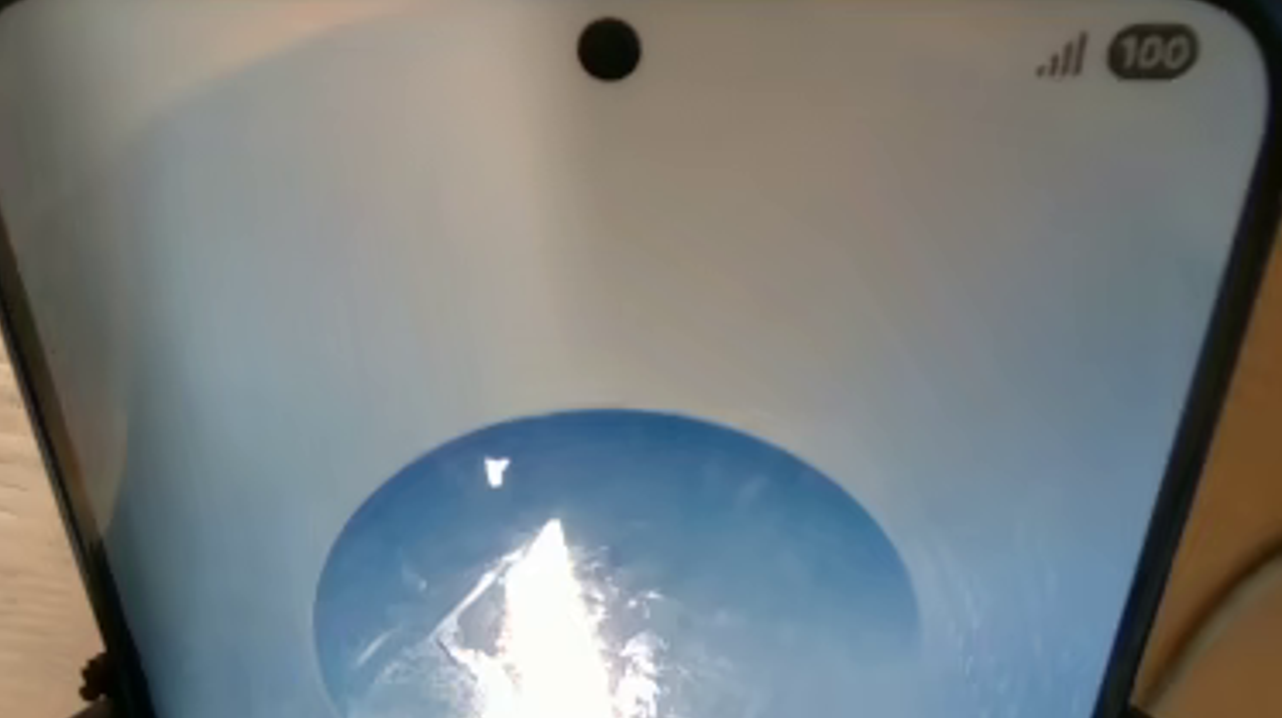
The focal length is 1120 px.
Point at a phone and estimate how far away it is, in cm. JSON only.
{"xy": [627, 297], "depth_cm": 6.6}
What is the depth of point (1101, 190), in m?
0.063
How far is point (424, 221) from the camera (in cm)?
6.4
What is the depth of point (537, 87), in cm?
6.0
